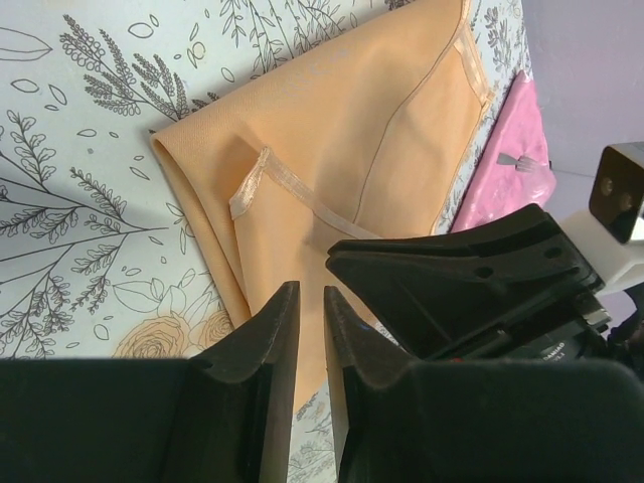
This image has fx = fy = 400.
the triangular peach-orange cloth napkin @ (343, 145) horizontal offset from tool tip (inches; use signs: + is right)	0.7
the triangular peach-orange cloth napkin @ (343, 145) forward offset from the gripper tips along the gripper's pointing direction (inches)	4.6
